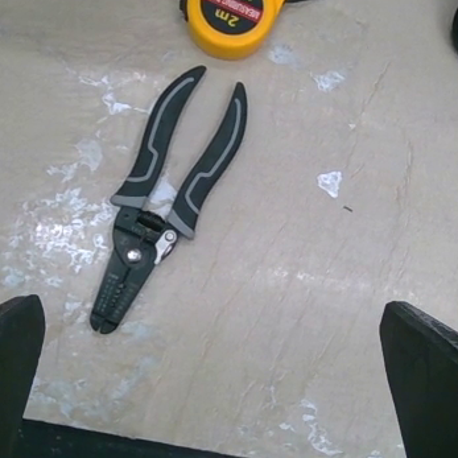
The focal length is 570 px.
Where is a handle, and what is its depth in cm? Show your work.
Pixel: (206, 172)
Edges: (178, 230), (246, 96)
Size in pixels = sqrt((246 - 178)^2 + (230 - 96)^2) = 150 px
Real size ≈ 9.6 cm
Depth = focal length * real size / size in pixels = 570 * 9.6 / 150 = 36.5 cm
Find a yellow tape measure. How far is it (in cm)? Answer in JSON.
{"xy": [230, 7], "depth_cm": 36.0}
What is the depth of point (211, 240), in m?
0.36
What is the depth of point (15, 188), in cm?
35.1
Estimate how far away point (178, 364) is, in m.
0.35
